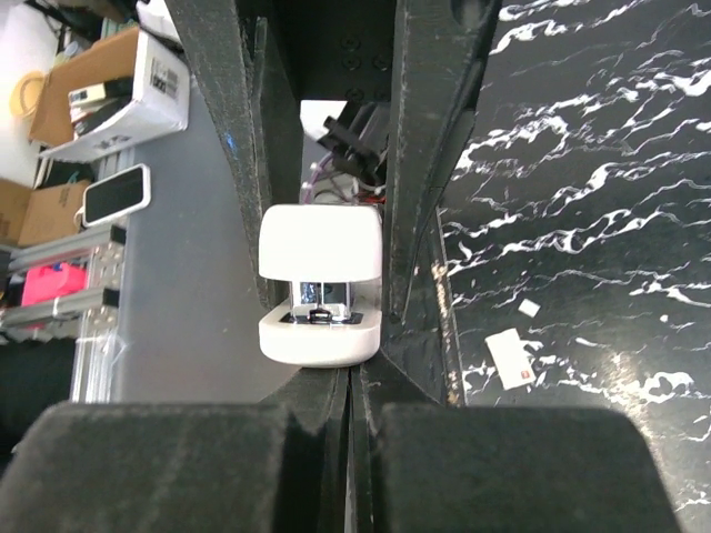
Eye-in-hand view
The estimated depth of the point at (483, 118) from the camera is 21.1 inches.
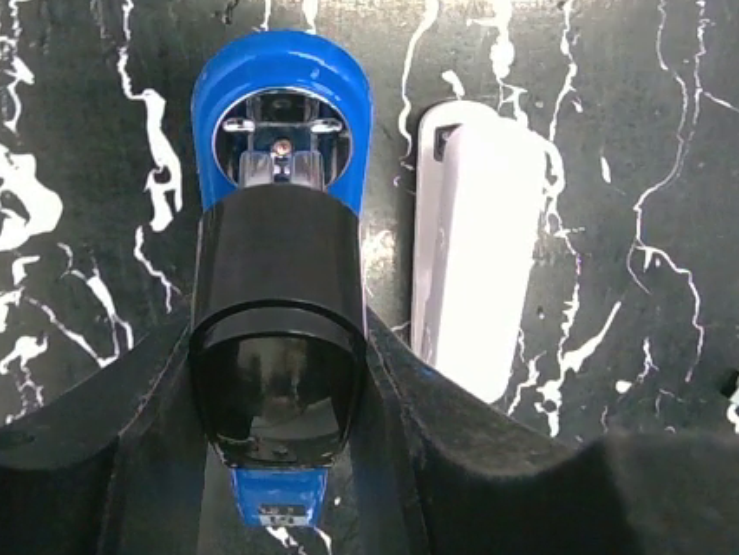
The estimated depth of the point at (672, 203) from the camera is 11.0 inches.
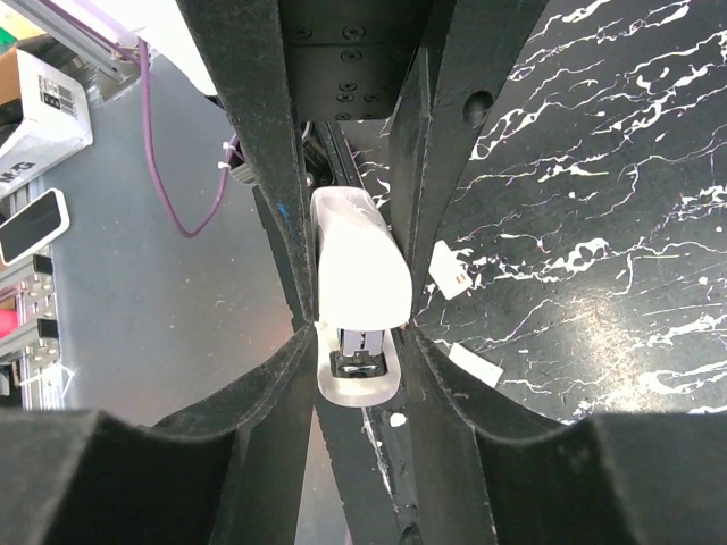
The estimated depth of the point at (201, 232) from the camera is 23.9 inches.
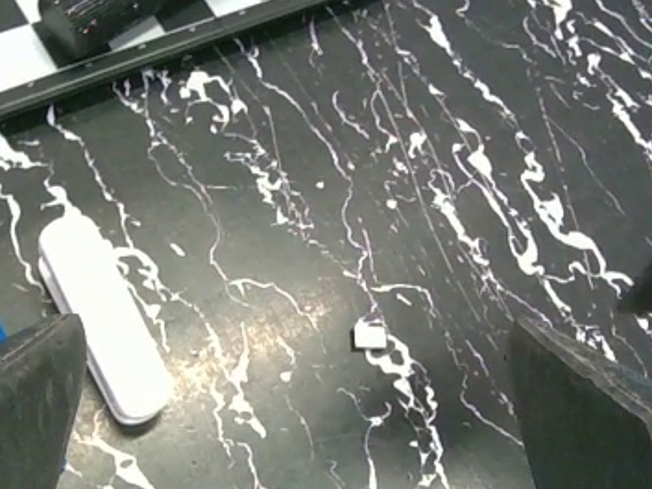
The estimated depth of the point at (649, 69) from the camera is 23.7 inches.
